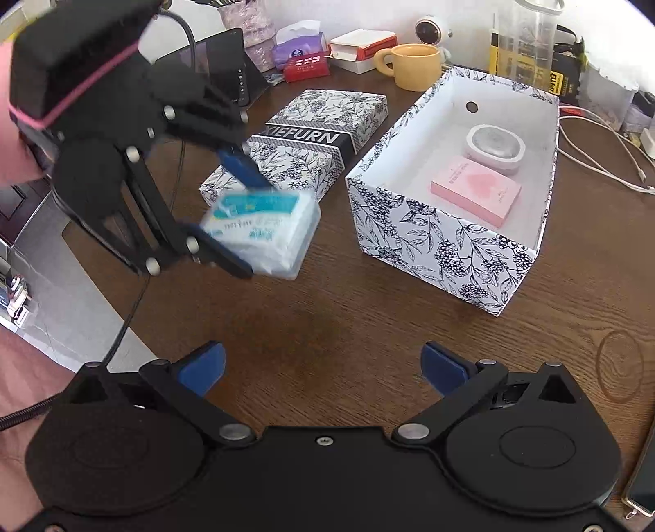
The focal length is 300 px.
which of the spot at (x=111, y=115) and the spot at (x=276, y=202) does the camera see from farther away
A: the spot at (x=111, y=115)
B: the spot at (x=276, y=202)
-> B
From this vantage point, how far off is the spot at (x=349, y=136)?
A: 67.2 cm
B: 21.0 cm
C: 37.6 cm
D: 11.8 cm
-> C
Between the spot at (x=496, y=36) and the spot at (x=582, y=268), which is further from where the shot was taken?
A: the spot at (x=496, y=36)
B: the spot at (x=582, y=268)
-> A
